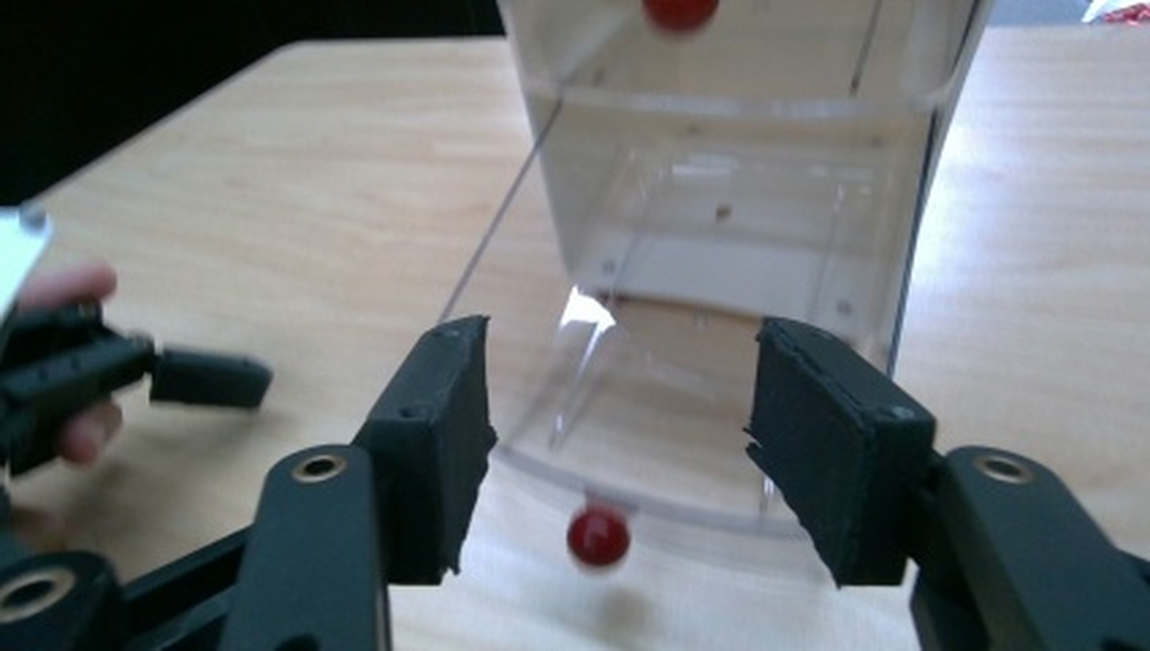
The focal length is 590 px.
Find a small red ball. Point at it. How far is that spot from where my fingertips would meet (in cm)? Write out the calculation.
Where the fingertips would meet: pixel (620, 359), depth ≈ 11.2 cm
Small red ball: pixel (598, 533), depth ≈ 15.2 cm
Ahead = object depth − fingertip depth = 15.2 − 11.2 = 4.0 cm
Right of the fingertips ≈ -0.3 cm
Down from the fingertips ≈ 4.7 cm
Straight-line distance = √(ahead² + right² + down²) = √(4.0² + (-0.3)² + 4.7²) = 6.2 cm
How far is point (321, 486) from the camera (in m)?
0.063
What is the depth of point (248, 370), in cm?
23.7
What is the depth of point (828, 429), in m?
0.078
